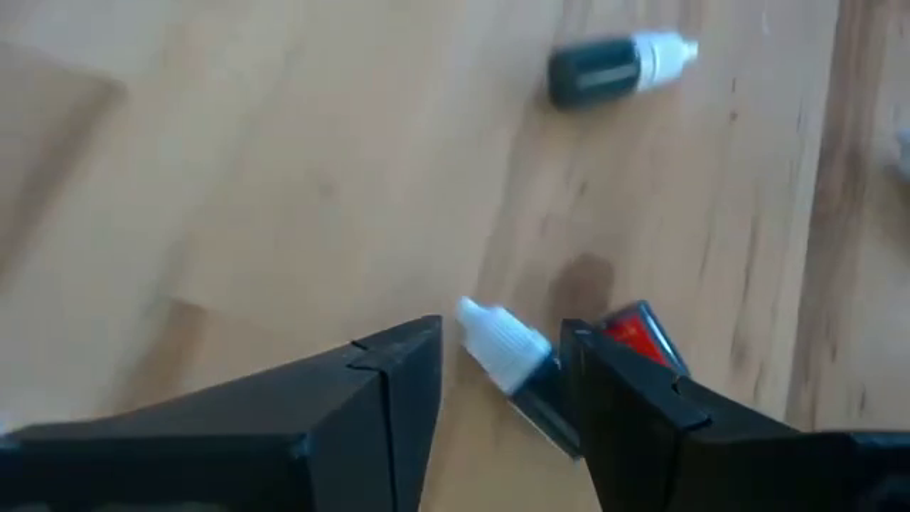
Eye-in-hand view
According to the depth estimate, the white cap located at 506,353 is 11 cm from the camera.
